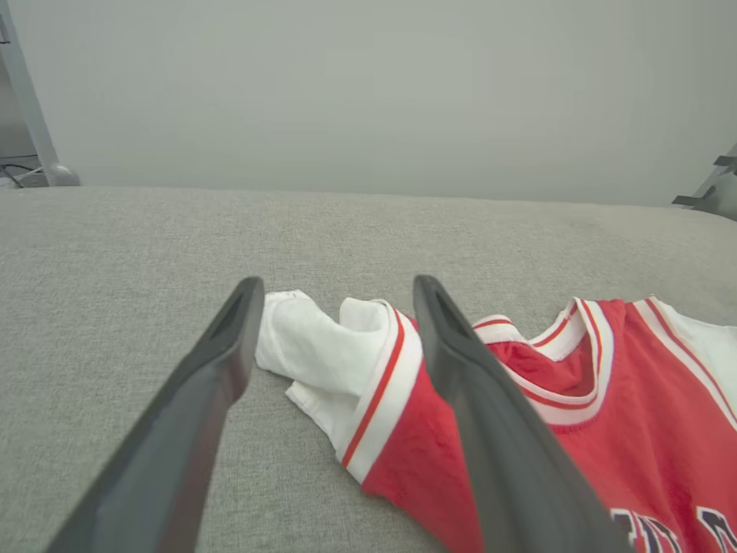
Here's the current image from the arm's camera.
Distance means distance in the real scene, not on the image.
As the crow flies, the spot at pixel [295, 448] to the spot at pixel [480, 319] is 16.0 centimeters.
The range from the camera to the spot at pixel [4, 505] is 13.9 centimeters.
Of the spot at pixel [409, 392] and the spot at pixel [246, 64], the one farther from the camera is the spot at pixel [246, 64].
